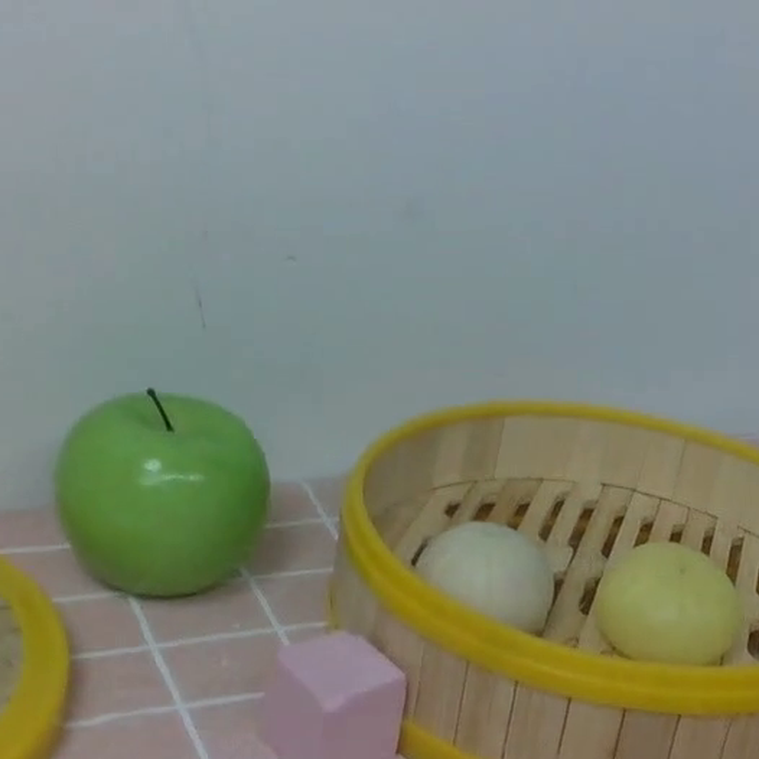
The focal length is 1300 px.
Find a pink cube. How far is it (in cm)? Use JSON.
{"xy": [335, 687], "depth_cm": 42.4}
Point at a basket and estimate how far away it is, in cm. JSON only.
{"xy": [618, 745], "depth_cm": 42.3}
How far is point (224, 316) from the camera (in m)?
0.564
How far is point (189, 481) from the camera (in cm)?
48.0
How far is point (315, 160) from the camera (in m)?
0.552
